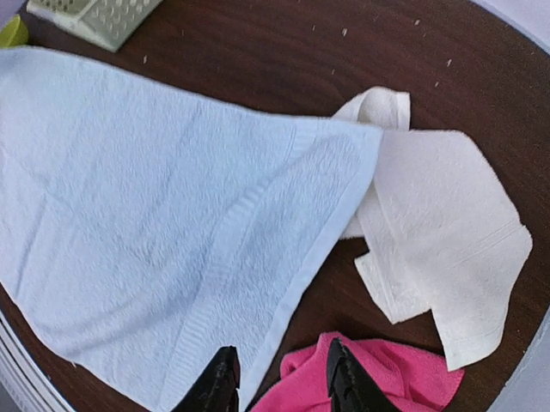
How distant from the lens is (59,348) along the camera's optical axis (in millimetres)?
247

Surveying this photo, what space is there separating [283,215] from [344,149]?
0.221 ft

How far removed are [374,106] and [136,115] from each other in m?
0.234

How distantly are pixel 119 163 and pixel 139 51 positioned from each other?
0.142 metres

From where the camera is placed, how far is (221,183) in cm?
24.8

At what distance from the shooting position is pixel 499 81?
0.749ft

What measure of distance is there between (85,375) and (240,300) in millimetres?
219

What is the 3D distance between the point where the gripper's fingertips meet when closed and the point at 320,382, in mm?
125

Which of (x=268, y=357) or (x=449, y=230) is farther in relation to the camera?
(x=268, y=357)

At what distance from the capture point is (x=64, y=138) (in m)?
0.283

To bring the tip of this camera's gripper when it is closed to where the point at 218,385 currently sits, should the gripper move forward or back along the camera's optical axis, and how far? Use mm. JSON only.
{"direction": "back", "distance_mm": 26}

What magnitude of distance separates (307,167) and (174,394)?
0.790 feet

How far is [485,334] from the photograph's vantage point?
17.5 cm

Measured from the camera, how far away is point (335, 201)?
0.197 m

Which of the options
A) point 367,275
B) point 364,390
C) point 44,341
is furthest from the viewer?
point 44,341

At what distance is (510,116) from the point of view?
0.222m

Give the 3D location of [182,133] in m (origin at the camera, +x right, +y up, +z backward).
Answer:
(-0.091, 0.067, -0.261)

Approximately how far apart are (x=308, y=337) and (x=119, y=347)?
188mm

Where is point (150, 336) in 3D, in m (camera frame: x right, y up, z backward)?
(-0.120, -0.124, -0.236)

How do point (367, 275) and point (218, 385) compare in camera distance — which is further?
point (367, 275)

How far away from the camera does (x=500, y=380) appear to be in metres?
0.187

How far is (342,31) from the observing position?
25.6 cm

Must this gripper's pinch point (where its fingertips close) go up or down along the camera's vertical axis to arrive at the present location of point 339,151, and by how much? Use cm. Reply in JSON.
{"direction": "up", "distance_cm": 9.1}

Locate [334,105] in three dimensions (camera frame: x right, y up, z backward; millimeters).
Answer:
(49, 88, -246)

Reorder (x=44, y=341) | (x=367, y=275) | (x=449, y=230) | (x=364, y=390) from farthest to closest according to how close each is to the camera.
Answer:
(x=44, y=341), (x=367, y=275), (x=449, y=230), (x=364, y=390)

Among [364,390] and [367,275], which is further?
[367,275]

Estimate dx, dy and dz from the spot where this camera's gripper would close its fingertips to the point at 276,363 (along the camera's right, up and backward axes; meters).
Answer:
(-0.004, -0.079, -0.127)
